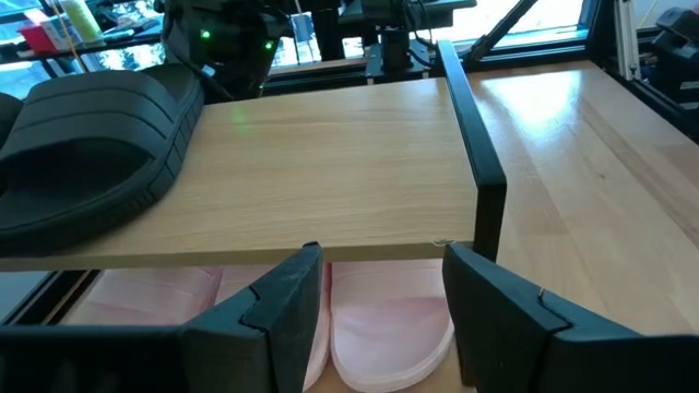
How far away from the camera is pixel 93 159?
22.6 cm

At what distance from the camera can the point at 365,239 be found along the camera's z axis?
176 millimetres

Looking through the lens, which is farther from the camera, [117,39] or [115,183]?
[117,39]

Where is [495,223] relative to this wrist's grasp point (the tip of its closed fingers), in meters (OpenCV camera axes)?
(0.049, -0.010, 0.037)

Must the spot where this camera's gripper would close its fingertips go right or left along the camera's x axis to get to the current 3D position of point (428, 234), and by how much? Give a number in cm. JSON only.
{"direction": "right", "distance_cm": 2.6}

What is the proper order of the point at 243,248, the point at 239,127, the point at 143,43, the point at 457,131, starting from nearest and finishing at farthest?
1. the point at 243,248
2. the point at 457,131
3. the point at 239,127
4. the point at 143,43

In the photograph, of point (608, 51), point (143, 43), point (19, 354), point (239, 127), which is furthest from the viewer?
point (143, 43)

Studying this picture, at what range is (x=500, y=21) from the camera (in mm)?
622

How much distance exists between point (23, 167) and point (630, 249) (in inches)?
18.66

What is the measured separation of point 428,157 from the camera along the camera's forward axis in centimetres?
21.9

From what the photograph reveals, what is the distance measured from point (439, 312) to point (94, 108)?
27.5cm

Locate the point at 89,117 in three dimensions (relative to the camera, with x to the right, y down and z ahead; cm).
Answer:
(-16.6, -5.3, 22.0)

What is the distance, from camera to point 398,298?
10.36 inches

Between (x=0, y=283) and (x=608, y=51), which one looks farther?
(x=608, y=51)

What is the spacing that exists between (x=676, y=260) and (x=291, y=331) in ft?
1.203

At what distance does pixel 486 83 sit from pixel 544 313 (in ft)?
2.123

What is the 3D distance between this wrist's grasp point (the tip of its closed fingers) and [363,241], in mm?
65

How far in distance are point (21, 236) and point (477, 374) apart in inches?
9.20

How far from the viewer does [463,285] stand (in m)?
0.089

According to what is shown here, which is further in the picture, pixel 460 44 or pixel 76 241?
pixel 460 44

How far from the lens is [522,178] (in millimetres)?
411

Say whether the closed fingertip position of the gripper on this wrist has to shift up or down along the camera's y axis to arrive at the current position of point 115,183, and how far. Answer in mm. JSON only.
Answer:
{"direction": "up", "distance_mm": 30}

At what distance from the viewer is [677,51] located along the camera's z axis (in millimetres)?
616

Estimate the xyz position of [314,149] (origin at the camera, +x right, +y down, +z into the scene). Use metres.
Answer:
(-0.028, -0.037, 0.252)

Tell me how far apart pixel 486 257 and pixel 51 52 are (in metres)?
2.550

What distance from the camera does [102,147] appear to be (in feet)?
0.737

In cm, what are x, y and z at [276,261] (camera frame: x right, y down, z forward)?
(-4.0, 3.2, 18.7)
